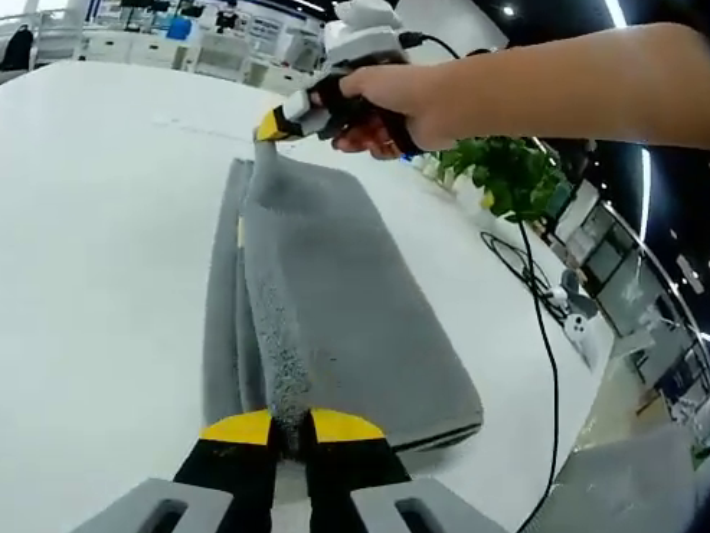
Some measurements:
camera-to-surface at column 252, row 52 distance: 211.3 centimeters
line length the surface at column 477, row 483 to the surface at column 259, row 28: 714.1 centimeters
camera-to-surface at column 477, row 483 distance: 17.3 centimeters
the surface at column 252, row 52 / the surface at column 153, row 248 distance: 278.7 centimeters
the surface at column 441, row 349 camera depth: 19.9 centimeters
